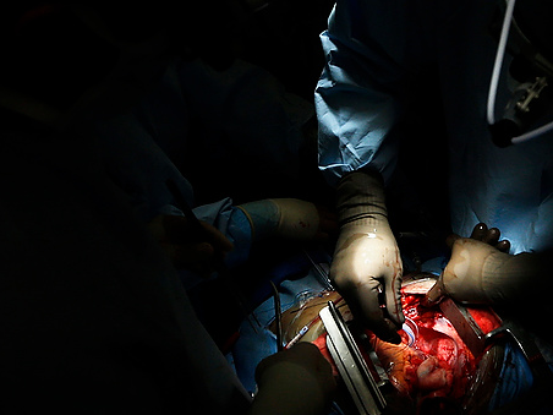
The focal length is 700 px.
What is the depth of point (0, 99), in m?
0.38
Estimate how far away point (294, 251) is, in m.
0.81
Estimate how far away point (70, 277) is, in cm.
39.7
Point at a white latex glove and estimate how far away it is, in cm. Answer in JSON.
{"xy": [367, 256], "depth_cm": 69.8}
